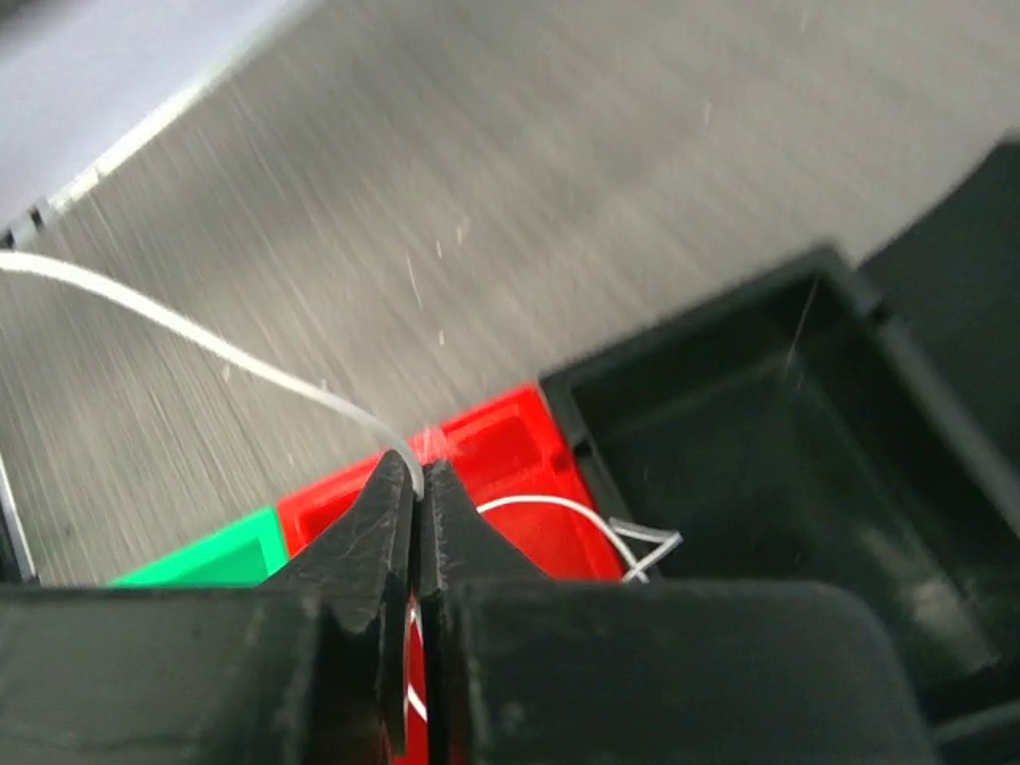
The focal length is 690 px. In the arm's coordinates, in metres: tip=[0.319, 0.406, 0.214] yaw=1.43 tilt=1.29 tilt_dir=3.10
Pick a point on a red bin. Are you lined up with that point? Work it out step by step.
Red bin: pixel (513, 447)
Spot straight below the gripper: (553, 586)
Error right in the picture ≈ -0.005 m
Error up in the picture ≈ 0.051 m
Picture right, in the arm's axes = (cos(yaw), sin(yaw)) = (cos(1.43), sin(1.43)) = (0.140, 0.990)
Picture up, in the arm's axes = (-sin(yaw), cos(yaw)) = (-0.990, 0.140)
Move = error right * picture right + error up * picture up = -0.005 * (0.140, 0.990) + 0.051 * (-0.990, 0.140) = (-0.051, 0.002) m
Goal = tip + move = (0.319, 0.406) + (-0.051, 0.002) = (0.268, 0.408) m
Distance to move = sqrt((-0.051)^2 + 0.002^2) = 0.051 m
Lined up (within 0.02 m)? 0.051 >= 0.02, so no
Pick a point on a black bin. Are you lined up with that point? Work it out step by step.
Black bin: pixel (784, 415)
Spot straight below the gripper: (553, 586)
Error right in the picture ≈ 0.110 m
Error up in the picture ≈ 0.068 m
Picture right, in the arm's axes = (cos(yaw), sin(yaw)) = (cos(1.43), sin(1.43)) = (0.140, 0.990)
Picture up, in the arm's axes = (-sin(yaw), cos(yaw)) = (-0.990, 0.140)
Move = error right * picture right + error up * picture up = 0.110 * (0.140, 0.990) + 0.068 * (-0.990, 0.140) = (-0.052, 0.118) m
Goal = tip + move = (0.319, 0.406) + (-0.052, 0.118) = (0.267, 0.524) m
Distance to move = sqrt((-0.052)^2 + 0.118^2) = 0.129 m
Lined up (within 0.02 m)? 0.129 >= 0.02, so no
